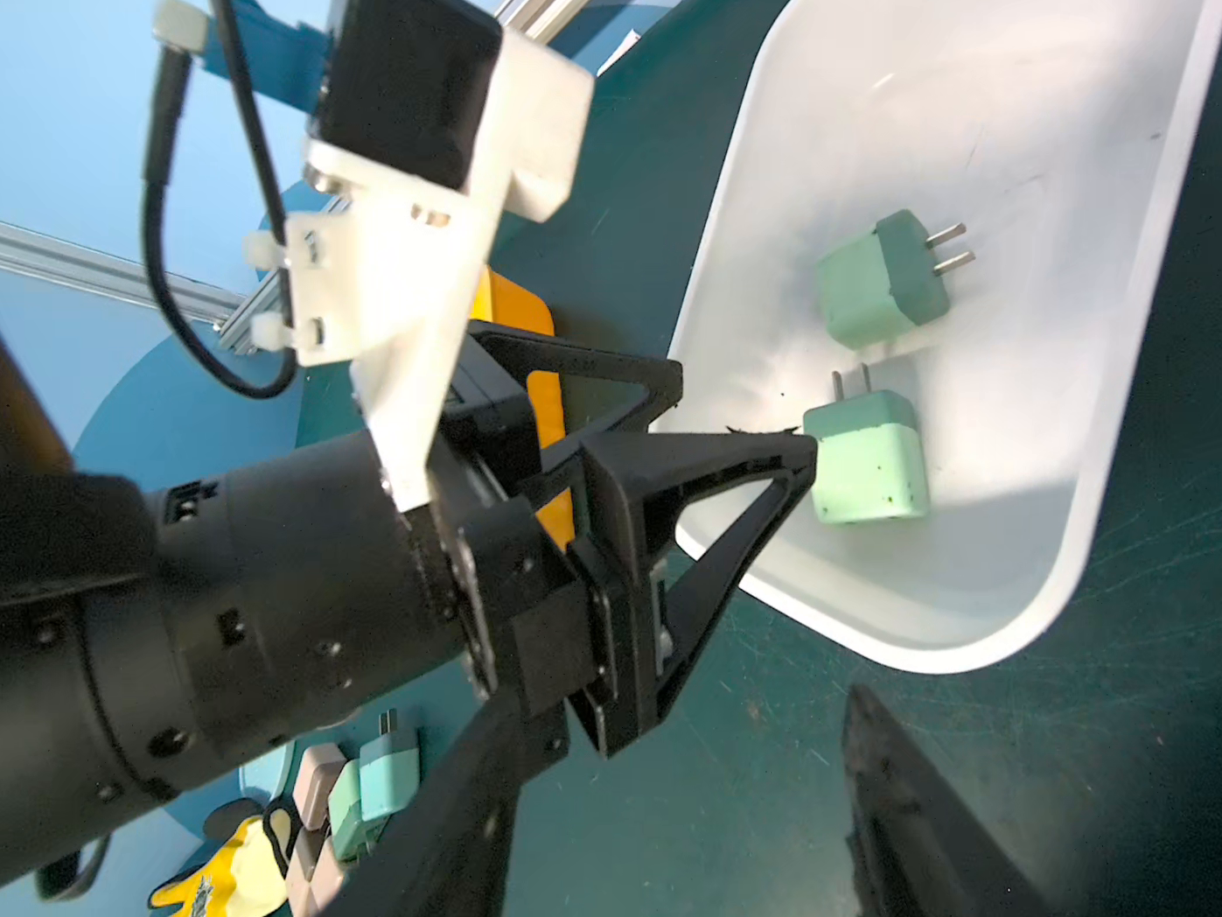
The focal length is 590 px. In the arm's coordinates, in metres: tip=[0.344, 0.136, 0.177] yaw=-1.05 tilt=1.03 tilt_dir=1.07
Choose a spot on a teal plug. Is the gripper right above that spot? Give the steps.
Teal plug: pixel (881, 288)
Spot straight below the gripper: (984, 685)
Offset right in the picture ≈ -0.009 m
Offset up in the picture ≈ 0.143 m
Picture right, in the arm's axes = (cos(yaw), sin(yaw)) = (cos(-1.05), sin(-1.05)) = (0.498, -0.867)
Picture up, in the arm's axes = (-sin(yaw), cos(yaw)) = (0.867, 0.498)
Move = offset right × picture right + offset up × picture up = -0.009 × (0.498, -0.867) + 0.143 × (0.867, 0.498) = (0.119, 0.079) m
New position = tip + move = (0.344, 0.136) + (0.119, 0.079) = (0.463, 0.215) m
Distance to move = √(0.119² + 0.079²) = 0.143 m
Lined up (within 0.02 m)? 0.143 ≥ 0.02, so no
